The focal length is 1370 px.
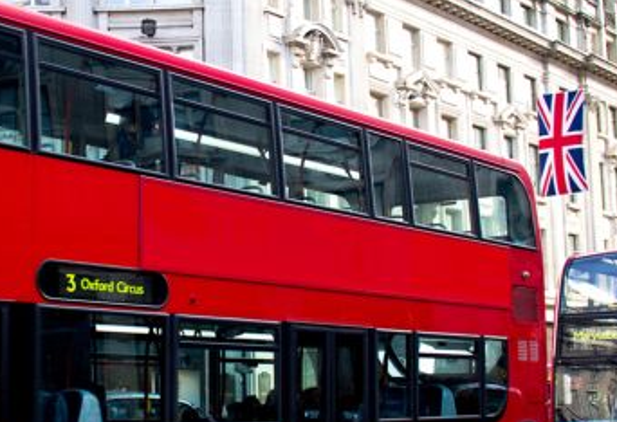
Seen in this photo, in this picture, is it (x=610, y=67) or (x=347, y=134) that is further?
(x=610, y=67)

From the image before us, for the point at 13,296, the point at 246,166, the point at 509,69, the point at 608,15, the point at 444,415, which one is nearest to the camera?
the point at 13,296

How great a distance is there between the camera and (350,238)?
46.9 ft

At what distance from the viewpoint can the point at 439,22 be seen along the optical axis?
50.8 metres

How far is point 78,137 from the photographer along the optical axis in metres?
11.2

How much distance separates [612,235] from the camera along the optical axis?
61406 millimetres

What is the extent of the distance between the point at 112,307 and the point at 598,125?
2129 inches

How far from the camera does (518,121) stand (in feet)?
181

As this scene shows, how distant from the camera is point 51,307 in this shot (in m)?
10.6

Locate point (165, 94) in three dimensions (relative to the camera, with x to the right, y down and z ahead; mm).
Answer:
(-1270, -1030, 12066)

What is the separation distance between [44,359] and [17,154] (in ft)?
5.27

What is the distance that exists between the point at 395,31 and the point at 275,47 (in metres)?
7.68

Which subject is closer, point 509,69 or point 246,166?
point 246,166

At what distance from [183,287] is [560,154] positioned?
26.2m

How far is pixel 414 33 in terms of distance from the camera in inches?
1956

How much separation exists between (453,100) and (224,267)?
39.6 m

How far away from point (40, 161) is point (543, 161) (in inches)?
1075

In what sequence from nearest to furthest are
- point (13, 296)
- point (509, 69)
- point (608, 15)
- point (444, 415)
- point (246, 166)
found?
point (13, 296)
point (246, 166)
point (444, 415)
point (509, 69)
point (608, 15)

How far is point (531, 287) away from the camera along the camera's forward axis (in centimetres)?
1789

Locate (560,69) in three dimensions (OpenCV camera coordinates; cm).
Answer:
(1096, -617, 5987)

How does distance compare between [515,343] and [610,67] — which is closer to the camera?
[515,343]

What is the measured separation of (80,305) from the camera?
10.9 m

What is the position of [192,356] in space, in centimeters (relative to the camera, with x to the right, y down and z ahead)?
(-102, 127, 1193)
